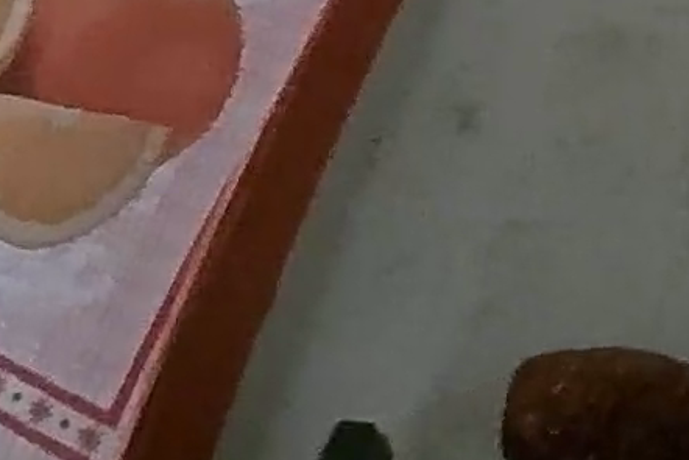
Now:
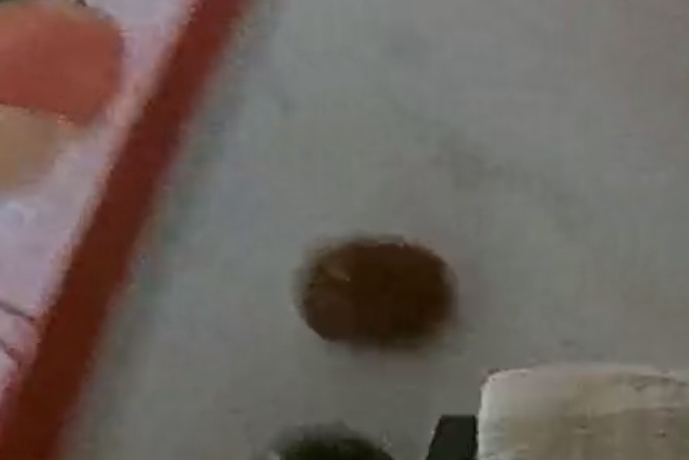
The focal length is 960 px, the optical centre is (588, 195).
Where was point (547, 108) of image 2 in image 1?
out of view
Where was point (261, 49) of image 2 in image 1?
[431, 37]
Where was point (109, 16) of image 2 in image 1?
out of view
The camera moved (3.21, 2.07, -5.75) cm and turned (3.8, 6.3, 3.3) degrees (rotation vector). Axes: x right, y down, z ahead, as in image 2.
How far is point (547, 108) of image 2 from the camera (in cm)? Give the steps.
Match in image 1: out of view, so can't triangulate
Depth by eye: about 22.6 cm
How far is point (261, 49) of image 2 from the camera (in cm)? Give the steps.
Match in image 1: (431, 37)
Lens distortion: too large to triangulate
Depth by eye: about 22.0 cm
